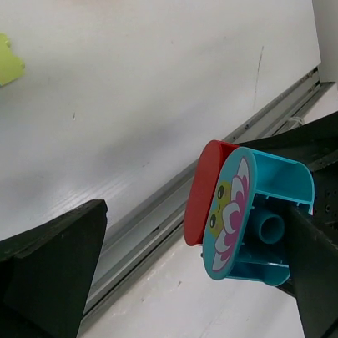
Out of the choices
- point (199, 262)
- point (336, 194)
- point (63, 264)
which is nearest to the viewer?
point (63, 264)

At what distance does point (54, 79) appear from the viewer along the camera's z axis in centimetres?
28.2

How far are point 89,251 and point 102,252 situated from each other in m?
0.201

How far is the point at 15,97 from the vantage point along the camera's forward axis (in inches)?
10.33

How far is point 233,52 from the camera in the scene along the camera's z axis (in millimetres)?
443

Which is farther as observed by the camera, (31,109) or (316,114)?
(316,114)

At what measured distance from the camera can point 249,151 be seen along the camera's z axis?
0.142m

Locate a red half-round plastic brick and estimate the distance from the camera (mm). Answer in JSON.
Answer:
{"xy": [201, 191], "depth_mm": 195}

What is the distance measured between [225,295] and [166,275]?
0.137 meters

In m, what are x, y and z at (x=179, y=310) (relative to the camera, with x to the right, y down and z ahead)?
(0.013, 0.168, 0.389)

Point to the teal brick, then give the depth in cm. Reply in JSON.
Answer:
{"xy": [268, 212], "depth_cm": 13.6}

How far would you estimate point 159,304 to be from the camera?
36.6 centimetres

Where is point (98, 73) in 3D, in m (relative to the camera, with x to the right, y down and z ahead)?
(-0.064, -0.087, 0.308)

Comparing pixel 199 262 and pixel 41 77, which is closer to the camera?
pixel 41 77

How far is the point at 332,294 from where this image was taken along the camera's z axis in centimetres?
8.5

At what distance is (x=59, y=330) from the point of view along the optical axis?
0.109 meters

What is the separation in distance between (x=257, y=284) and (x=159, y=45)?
1.295ft

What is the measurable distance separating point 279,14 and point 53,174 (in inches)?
17.69

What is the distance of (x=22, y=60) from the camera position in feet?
0.866
